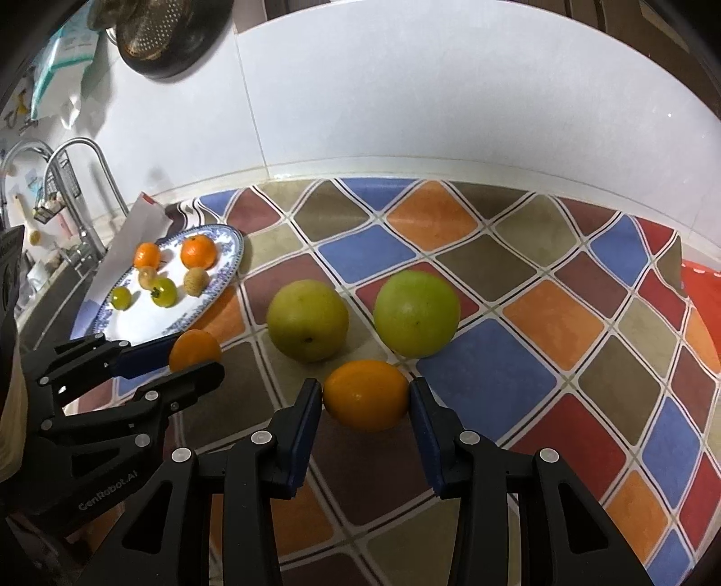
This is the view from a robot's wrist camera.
[INFO] the patterned cloth at 532,325 camera range (millimeters): 171
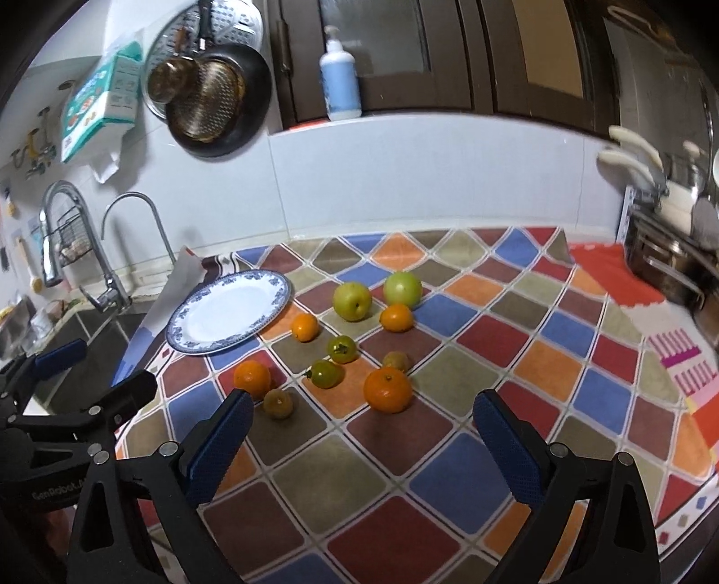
[INFO] the blue-rimmed white plate at 228,310 camera range (millimeters): 404
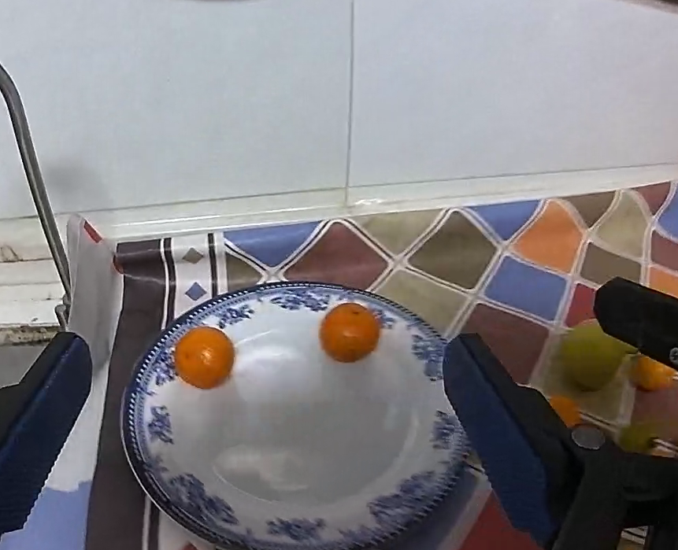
[INFO] the green fruit at 587,359 camera range (millimeters): 302
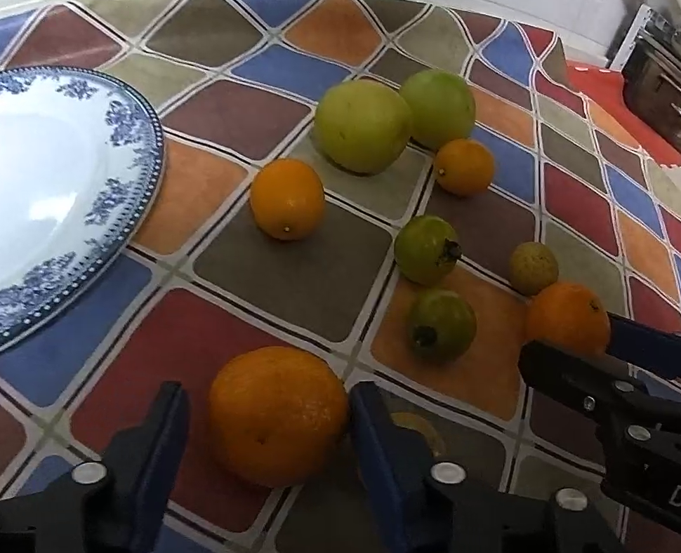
[INFO] the blue-rimmed plate at 124,135 camera range (millimeters): 186
